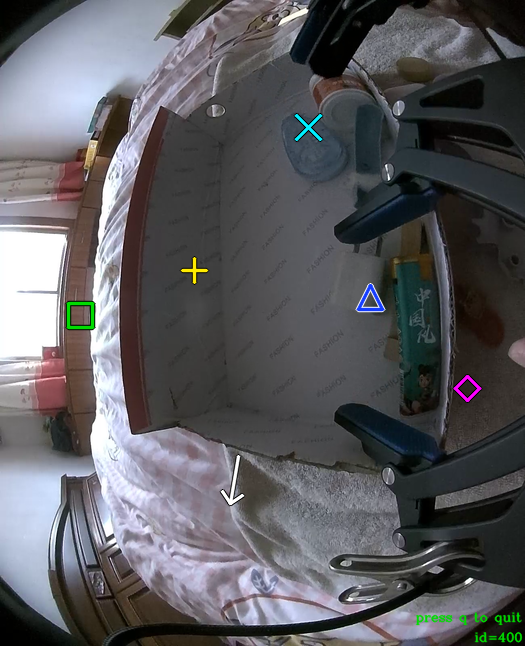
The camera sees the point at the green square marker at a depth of 169.4 centimeters.
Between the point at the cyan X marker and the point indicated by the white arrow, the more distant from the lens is the point indicated by the white arrow.
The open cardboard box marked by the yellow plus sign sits 18.2 centimeters from the camera.
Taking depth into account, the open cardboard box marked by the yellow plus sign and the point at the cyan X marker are 14.1 centimeters apart.
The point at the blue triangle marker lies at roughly 10.9 centimeters from the camera.
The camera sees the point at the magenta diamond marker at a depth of 9.8 centimeters.
